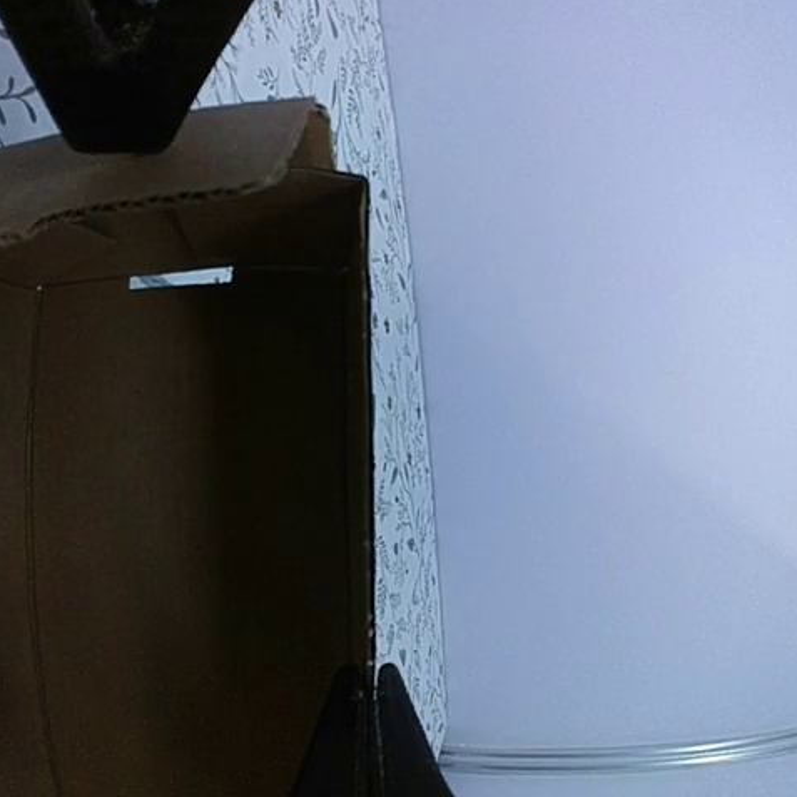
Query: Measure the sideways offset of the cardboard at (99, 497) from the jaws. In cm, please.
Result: left by 6.8
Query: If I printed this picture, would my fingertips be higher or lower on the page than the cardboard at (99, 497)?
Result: lower
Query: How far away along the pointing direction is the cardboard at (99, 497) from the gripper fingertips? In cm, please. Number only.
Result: 4.8
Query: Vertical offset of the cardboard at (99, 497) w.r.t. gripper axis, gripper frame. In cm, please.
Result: up by 0.7
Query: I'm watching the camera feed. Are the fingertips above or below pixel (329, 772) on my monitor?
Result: above
